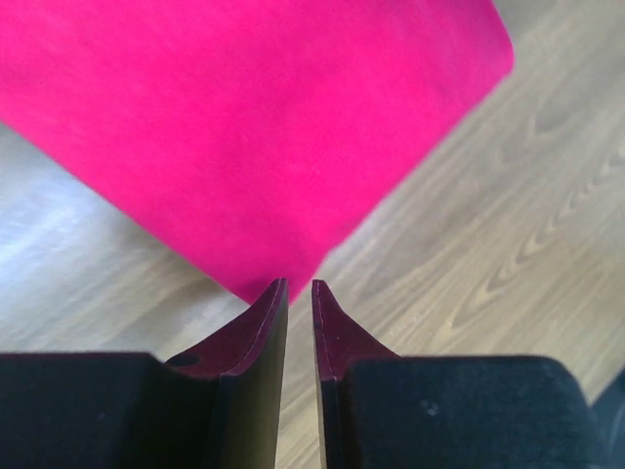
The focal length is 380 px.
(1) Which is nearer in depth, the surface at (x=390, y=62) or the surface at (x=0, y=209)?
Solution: surface at (x=0, y=209)
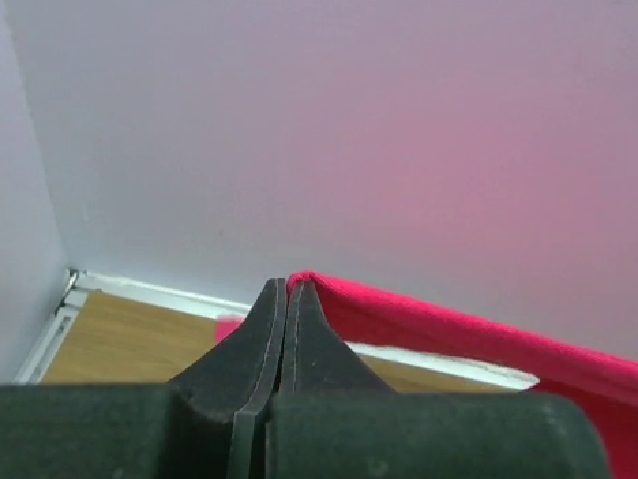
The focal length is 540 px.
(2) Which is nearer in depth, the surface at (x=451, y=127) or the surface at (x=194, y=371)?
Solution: surface at (x=194, y=371)
